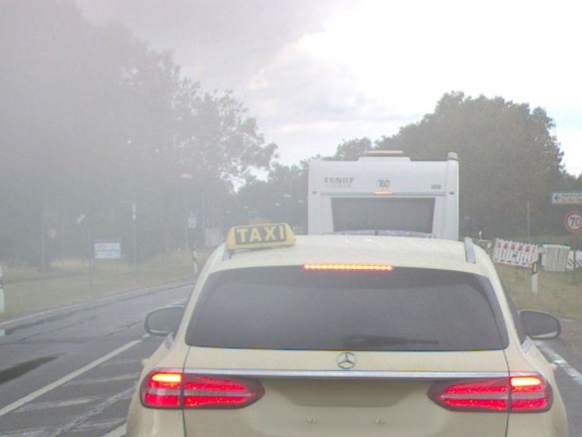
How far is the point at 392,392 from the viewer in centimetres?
1066

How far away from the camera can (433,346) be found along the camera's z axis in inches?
422

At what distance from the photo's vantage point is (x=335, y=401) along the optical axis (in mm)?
10576

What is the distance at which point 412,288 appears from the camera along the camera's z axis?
1065 centimetres

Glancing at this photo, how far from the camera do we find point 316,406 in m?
10.7

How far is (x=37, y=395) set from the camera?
83.3 ft

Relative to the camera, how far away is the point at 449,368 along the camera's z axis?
10638 mm

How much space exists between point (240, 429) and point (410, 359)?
2.33 feet

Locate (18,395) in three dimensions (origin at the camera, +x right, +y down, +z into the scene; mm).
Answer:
(-2480, 1609, 25399)

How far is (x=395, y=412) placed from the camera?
1072 cm

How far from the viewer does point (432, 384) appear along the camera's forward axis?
10.6m

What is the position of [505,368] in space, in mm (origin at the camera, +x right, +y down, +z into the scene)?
(830, 576, 10669)

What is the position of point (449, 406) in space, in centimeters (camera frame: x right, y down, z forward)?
(61, 72, 1064)
